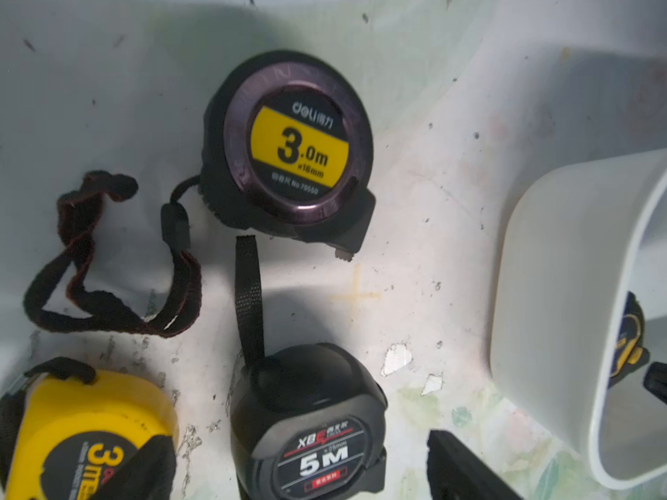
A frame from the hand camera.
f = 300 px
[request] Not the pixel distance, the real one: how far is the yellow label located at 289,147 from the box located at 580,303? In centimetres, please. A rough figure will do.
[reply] 14
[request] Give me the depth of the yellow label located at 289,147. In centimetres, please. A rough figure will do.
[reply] 10
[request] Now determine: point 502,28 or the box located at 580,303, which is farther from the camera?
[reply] point 502,28
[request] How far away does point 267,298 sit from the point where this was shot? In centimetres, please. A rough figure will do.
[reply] 14
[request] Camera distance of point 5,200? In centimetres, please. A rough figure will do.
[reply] 9
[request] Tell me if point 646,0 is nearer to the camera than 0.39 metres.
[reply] Yes
